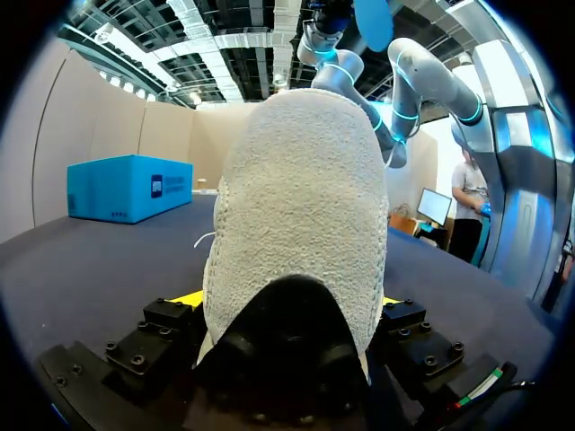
### What's the camera's distance to the spot at (262, 74)?
431cm.

### Tell me the distance between the spot at (424, 146) and the spot at (394, 324).
305cm.

### How far does the spot at (341, 78) lie from the point of view of this shot?
36cm.

